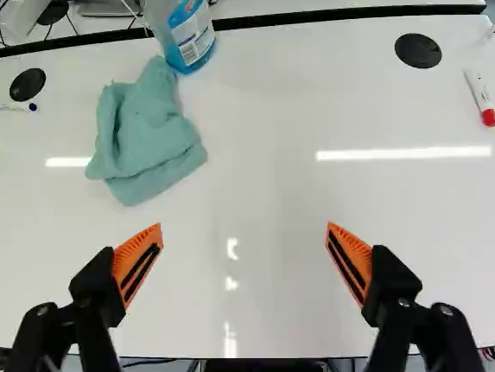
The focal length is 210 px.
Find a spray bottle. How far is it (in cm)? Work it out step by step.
Pixel: (183, 21)
Edges: (147, 25), (208, 10)
Apparent size = sqrt((208 - 147)^2 + (25 - 10)^2) = 63 px
Real size ≈ 10.9 cm
Depth = focal length * real size / apparent size = 210 * 10.9 / 63 = 36.3 cm
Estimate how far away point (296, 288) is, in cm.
29.8
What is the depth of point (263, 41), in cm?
43.4
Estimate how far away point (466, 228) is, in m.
0.30
